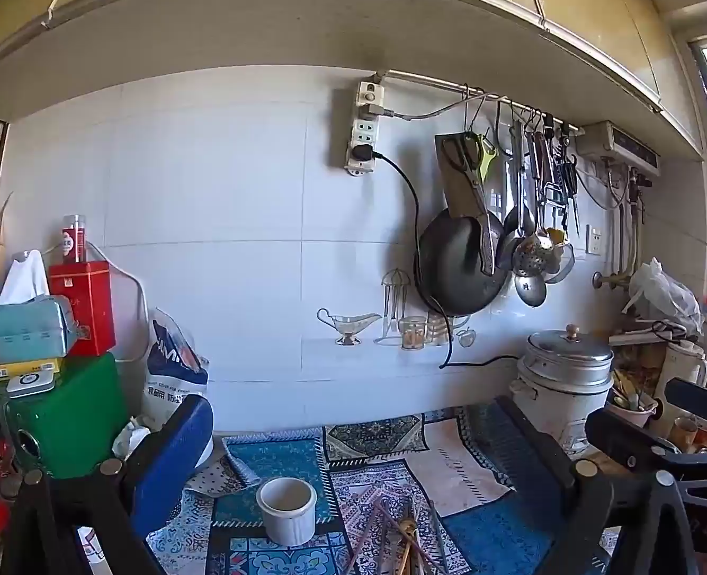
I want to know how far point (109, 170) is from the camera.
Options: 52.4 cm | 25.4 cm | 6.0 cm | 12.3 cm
52.4 cm
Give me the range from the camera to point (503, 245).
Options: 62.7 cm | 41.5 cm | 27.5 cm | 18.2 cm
62.7 cm
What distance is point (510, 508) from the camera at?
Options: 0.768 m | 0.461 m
0.461 m
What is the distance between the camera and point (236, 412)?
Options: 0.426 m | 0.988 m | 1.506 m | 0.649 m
0.649 m
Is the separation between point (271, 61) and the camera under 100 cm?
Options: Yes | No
Yes
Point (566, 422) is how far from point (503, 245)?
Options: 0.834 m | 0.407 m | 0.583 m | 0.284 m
0.407 m
